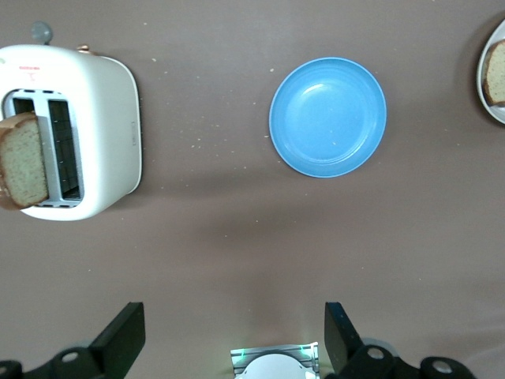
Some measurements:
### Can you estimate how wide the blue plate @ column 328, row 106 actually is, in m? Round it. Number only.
0.20

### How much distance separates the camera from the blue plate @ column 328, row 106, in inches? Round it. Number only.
21

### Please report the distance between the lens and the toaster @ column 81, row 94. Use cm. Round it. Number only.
37

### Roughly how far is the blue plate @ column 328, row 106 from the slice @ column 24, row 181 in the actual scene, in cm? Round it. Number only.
45

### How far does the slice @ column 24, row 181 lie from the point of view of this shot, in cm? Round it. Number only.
36

